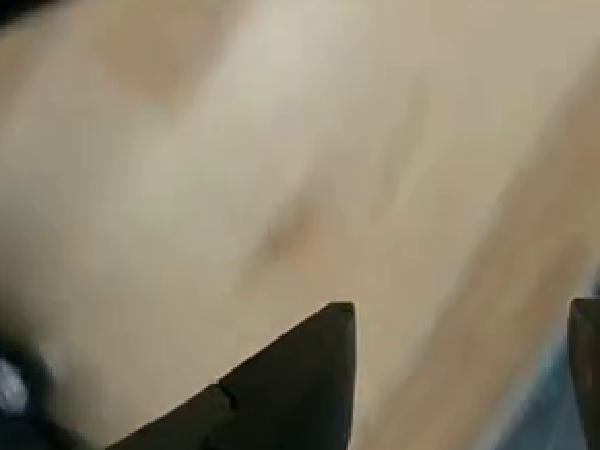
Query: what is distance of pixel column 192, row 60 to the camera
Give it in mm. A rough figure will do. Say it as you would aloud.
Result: two hundred seven millimetres
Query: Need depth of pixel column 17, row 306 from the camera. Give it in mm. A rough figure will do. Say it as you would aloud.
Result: two hundred twenty-four millimetres
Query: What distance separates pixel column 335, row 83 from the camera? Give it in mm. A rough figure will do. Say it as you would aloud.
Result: one hundred ninety-nine millimetres
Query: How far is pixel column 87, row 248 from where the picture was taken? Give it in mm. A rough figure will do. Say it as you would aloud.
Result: two hundred eighteen millimetres
